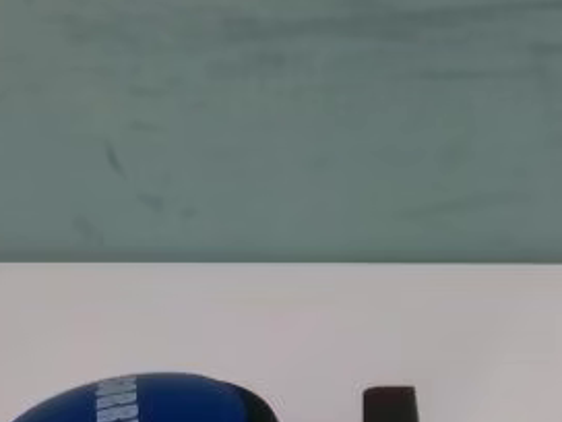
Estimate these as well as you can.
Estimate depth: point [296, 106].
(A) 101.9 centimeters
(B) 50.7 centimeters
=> B
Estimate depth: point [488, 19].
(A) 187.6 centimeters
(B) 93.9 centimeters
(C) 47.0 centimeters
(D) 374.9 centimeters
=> C
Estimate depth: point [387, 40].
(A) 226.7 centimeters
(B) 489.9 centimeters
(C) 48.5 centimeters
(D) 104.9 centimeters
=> C
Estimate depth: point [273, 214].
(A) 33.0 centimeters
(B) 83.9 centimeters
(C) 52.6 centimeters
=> C
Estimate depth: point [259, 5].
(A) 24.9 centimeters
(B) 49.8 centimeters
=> B
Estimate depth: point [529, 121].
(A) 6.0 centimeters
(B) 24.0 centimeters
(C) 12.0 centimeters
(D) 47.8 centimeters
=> D
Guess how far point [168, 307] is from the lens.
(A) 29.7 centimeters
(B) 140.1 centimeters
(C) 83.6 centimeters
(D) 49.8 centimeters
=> D
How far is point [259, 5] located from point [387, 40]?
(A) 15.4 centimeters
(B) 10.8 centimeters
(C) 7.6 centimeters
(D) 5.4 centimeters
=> D
